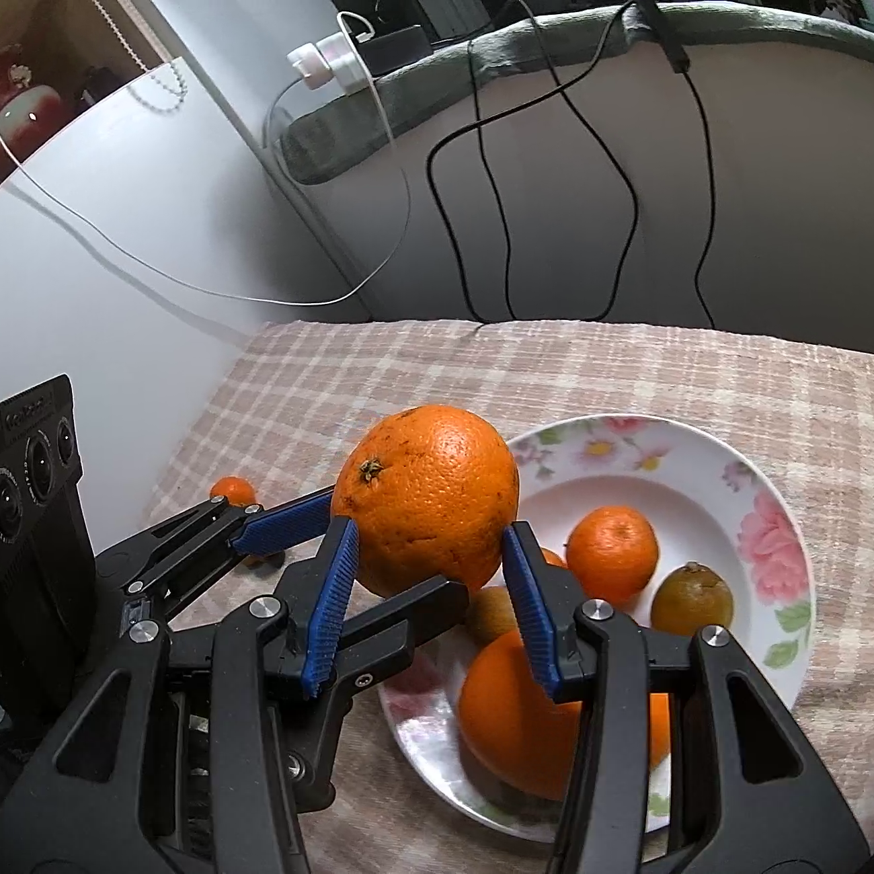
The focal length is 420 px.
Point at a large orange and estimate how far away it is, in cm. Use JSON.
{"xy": [428, 487], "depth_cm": 11.9}
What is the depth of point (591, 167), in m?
0.282
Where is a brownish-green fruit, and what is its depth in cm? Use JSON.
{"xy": [693, 599], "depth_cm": 11.5}
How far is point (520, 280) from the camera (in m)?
0.433
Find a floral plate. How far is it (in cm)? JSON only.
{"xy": [712, 508], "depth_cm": 14.0}
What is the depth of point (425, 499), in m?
0.118
